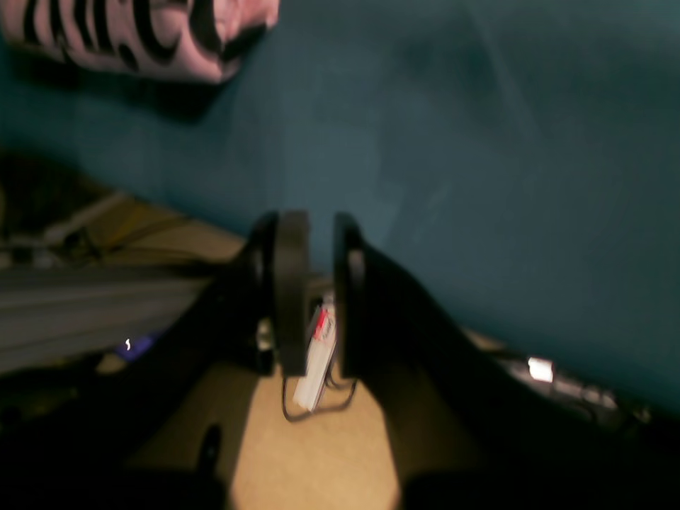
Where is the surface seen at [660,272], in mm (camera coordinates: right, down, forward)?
(130, 7, 164)

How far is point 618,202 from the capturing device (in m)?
0.169

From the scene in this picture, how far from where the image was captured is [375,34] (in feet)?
0.667

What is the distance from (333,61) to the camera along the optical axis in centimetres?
21.0

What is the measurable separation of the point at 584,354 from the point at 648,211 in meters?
0.065

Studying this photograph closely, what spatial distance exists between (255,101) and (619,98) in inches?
7.00

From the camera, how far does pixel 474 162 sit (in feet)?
0.613

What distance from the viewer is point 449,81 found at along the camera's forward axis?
19.2cm

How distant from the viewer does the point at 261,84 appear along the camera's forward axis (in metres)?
0.224

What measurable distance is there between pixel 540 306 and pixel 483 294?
0.024 m

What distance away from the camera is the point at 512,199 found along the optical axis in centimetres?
18.1

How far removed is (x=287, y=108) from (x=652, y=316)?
19.7 centimetres

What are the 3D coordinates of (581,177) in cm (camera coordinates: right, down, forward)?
(10.4, -3.4, 17.4)

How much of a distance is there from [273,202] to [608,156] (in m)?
0.159

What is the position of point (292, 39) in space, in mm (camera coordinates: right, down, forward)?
(-27, -122, 218)

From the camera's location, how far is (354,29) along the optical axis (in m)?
0.207

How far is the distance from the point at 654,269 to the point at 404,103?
131mm

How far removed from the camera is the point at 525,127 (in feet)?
0.594
